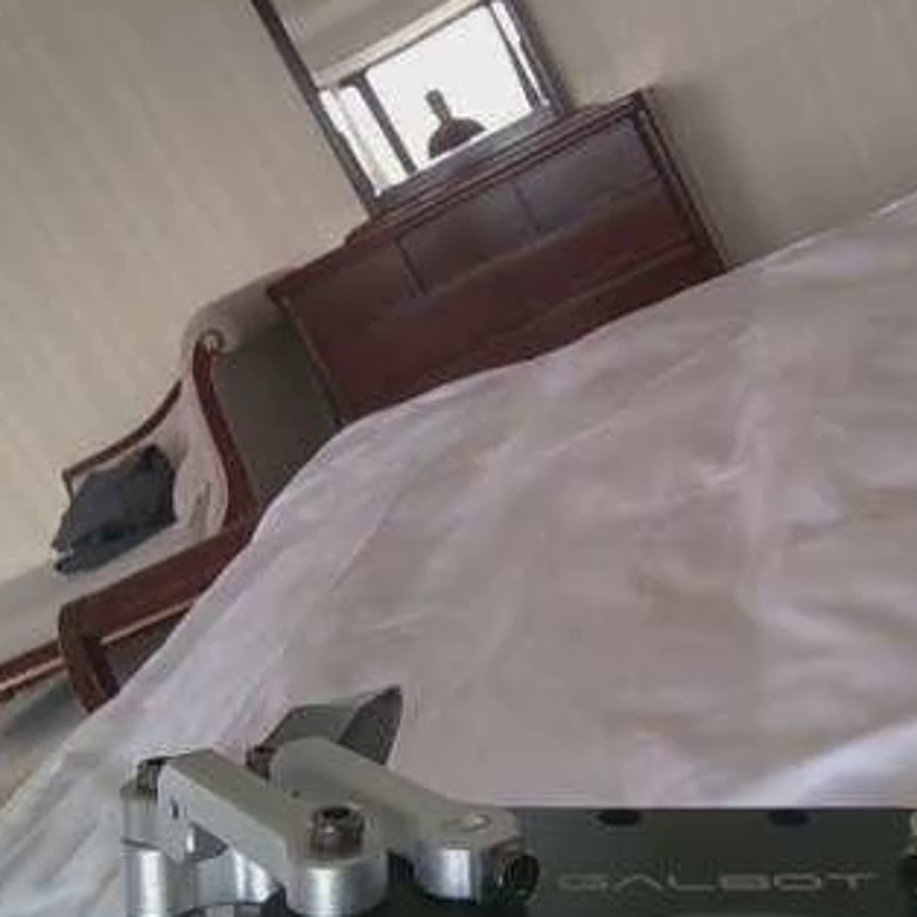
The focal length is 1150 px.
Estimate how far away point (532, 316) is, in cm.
312.3
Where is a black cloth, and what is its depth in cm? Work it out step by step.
Location: (124, 503)
Opposite edges: (53, 540), (173, 480)
Size in the image = √((173 - 53)² + (540 - 480)²) = 134 px
Real size ≈ 39.4 cm
Distance from the camera = focal length × real size / size in the image = 1150 × 39.4 / 134 = 338.1 cm
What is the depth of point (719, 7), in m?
3.26
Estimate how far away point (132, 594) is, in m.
1.82
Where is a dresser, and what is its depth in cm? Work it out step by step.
Location: (570, 232)
Opposite edges: (307, 350), (678, 178)
Size in the image = √((678 - 307)² + (350 - 178)²) = 409 px
Real size ≈ 112.7 cm
Distance from the camera = focal length × real size / size in the image = 1150 × 112.7 / 409 = 316.9 cm
